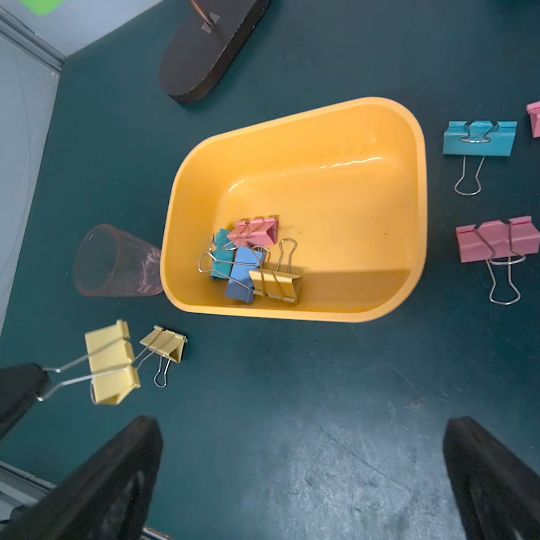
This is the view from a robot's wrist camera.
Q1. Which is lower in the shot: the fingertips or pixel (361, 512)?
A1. In the shot, pixel (361, 512) appears lower than the fingertips.

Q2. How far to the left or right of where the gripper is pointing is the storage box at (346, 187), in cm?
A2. Something like 4.8 cm to the right.

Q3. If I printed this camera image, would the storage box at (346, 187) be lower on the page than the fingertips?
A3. No.

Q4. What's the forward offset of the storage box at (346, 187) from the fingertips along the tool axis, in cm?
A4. 24.1 cm or so.

